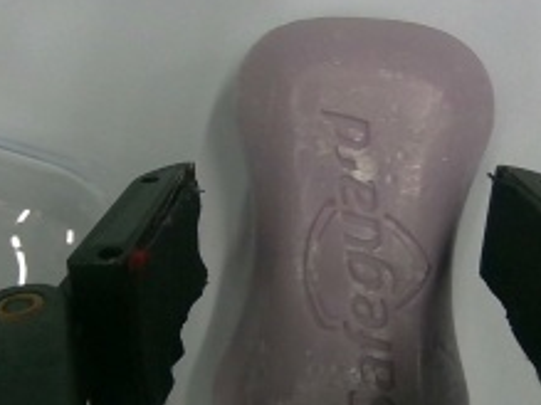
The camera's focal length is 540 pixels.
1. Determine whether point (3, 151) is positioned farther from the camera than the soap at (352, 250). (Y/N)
Y
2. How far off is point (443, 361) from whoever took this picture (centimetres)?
About 8.8cm.
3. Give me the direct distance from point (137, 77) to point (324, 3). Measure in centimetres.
Roughly 4.8cm in a straight line.
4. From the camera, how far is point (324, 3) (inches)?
Close to 5.0in.
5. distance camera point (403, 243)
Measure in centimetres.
It's 8.1cm away.
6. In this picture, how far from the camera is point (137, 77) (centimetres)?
About 12.9cm from the camera.
